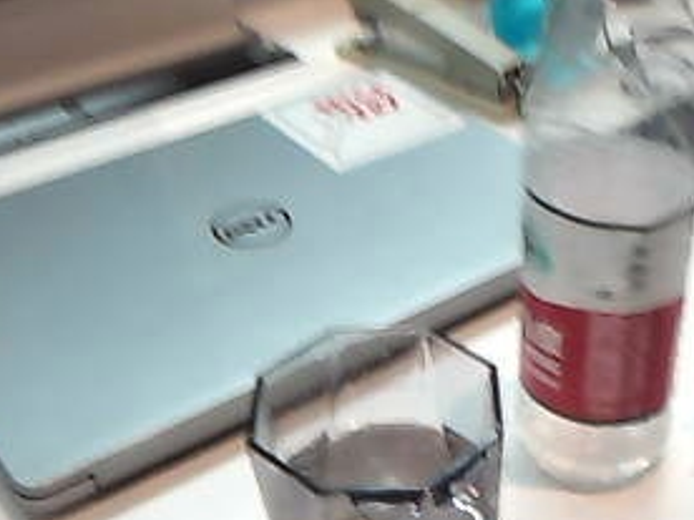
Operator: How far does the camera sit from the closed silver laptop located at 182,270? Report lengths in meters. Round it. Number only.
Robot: 0.56
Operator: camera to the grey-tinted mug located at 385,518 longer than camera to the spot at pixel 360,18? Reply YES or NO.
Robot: NO
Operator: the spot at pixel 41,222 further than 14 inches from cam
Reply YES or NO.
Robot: YES
